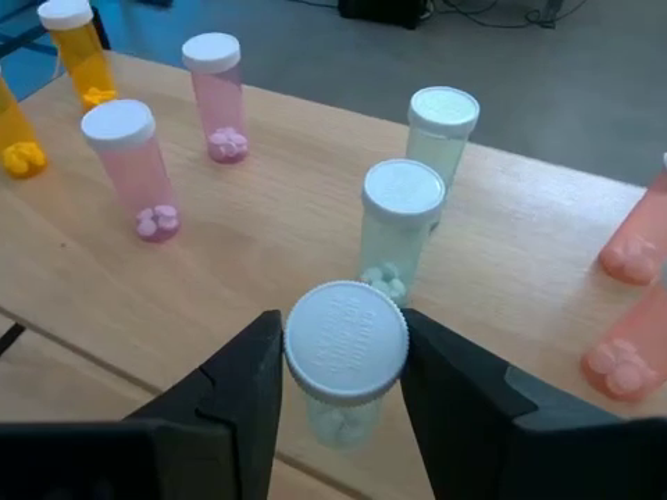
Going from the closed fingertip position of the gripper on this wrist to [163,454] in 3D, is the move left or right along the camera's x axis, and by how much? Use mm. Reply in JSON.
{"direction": "left", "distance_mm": 17}

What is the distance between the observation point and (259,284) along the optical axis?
19.4 centimetres

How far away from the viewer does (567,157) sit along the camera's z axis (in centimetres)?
181.8

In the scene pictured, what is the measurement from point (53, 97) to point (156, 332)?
0.661 feet

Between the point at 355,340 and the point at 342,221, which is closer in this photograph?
the point at 355,340

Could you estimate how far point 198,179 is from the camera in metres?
0.23

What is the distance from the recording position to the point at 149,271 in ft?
0.64

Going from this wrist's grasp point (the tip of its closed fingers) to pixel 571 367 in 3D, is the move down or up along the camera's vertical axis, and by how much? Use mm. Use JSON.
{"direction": "down", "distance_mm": 26}

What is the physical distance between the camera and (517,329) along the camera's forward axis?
0.604ft

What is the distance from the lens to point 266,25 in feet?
8.04

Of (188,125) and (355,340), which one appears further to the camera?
(188,125)

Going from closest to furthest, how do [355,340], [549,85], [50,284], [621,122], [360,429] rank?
1. [355,340]
2. [360,429]
3. [50,284]
4. [621,122]
5. [549,85]

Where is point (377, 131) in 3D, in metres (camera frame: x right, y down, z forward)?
(0.025, -0.069, 0.265)

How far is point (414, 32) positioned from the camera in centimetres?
243.5

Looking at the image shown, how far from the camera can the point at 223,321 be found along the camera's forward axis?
181 millimetres

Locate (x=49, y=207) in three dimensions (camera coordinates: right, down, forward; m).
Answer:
(-0.145, -0.022, 0.219)

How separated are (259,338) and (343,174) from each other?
0.17 meters

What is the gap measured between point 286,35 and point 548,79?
1323 millimetres

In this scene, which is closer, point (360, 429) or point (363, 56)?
point (360, 429)

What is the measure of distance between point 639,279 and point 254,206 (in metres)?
0.17

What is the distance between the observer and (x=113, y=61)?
309 mm

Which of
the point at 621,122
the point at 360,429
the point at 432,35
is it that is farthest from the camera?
the point at 432,35

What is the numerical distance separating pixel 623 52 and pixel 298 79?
1679 mm

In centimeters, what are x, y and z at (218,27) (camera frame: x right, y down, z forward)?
(-63.1, -122.5, 242.5)

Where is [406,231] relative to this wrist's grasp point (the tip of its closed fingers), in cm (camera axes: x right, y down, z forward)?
(2.0, -2.5, 3.6)

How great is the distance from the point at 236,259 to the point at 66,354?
8.35 inches

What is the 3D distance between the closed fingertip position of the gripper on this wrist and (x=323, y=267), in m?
0.09
